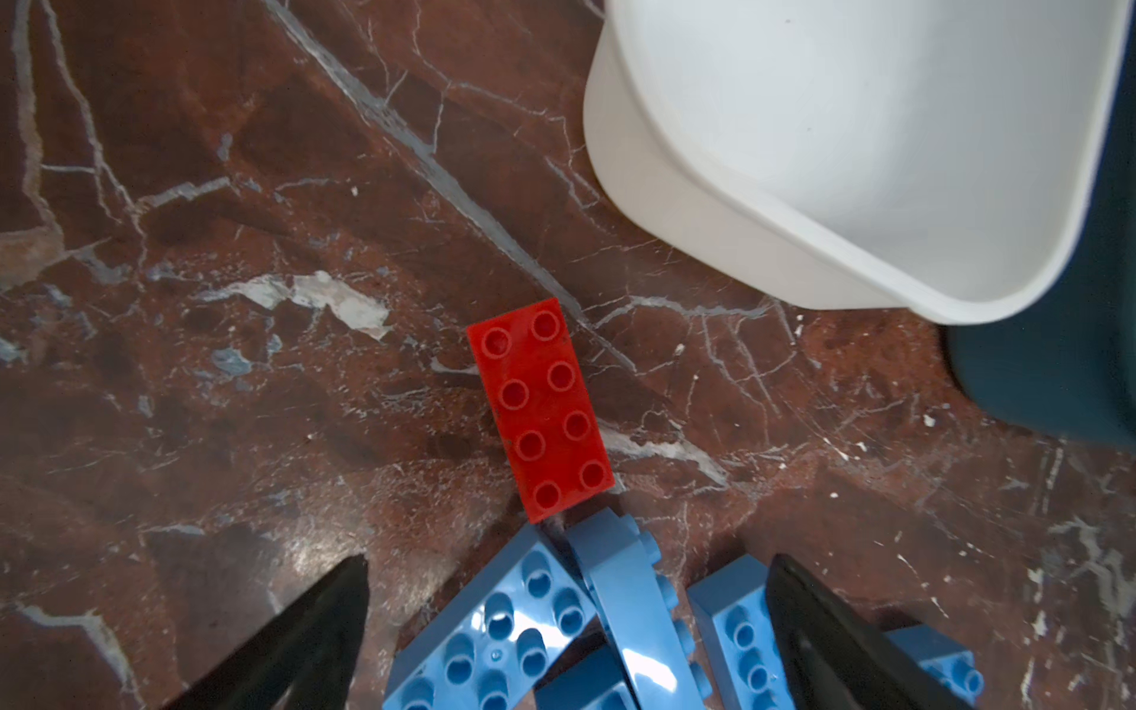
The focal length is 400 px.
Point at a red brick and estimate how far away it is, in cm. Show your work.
Pixel: (540, 409)
Endpoints: (511, 312), (575, 504)
Apparent span = √((575 − 511)² + (504 − 312)²) = 202 px
Actual span ≈ 6.3 cm
Distance = focal length × actual span ÷ apparent span = 400 × 6.3 ÷ 202 = 12.5 cm
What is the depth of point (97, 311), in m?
0.120
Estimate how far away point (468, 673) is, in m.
0.122
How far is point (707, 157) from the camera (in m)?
0.094
